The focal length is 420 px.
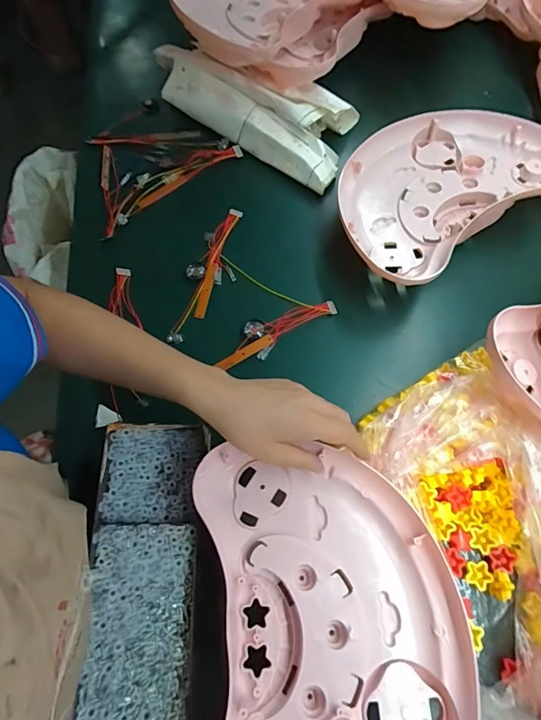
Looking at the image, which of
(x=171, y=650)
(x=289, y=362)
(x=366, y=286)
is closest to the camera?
(x=171, y=650)

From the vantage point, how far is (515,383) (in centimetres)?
42.9

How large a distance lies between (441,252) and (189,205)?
0.353 meters

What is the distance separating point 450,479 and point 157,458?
0.315 meters

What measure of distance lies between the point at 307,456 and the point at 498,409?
0.693 ft

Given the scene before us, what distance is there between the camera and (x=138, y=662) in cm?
37.5

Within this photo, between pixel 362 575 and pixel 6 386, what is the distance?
13.76 inches

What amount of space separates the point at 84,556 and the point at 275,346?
11.87 inches

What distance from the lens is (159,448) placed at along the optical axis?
0.462 meters

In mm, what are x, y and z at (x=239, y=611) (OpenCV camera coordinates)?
(-28, 226, 379)

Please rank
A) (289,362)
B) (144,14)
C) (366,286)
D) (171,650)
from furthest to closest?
(144,14) → (366,286) → (289,362) → (171,650)

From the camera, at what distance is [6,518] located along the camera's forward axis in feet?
0.832

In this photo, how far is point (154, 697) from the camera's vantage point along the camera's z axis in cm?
36.6

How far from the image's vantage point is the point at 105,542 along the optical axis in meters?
0.405

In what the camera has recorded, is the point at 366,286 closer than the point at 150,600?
No

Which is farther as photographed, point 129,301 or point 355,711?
point 129,301

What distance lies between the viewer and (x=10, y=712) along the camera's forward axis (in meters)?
0.234

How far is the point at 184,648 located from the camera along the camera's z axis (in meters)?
0.379

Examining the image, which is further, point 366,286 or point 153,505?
point 366,286

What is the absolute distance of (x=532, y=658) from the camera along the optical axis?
1.277 ft

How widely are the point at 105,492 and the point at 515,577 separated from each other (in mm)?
420

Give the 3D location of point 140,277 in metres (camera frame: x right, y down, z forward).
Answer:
(-0.172, -0.110, 0.561)

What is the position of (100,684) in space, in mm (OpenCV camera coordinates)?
(-149, 285, 370)
